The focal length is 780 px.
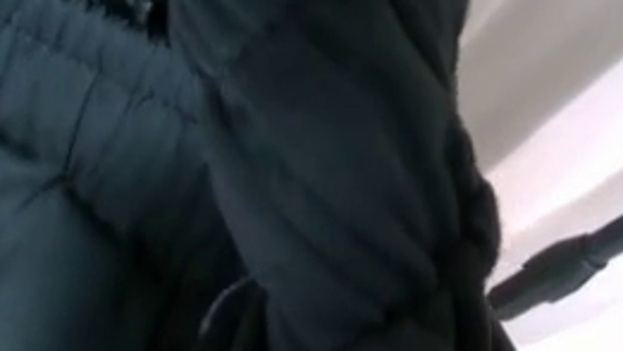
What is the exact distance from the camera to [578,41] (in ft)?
2.468

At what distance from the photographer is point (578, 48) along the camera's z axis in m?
0.757

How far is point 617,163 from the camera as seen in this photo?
2.684 ft

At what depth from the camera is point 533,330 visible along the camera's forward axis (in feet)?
3.368

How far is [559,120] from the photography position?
0.816 meters

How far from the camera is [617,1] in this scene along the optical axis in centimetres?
70.7
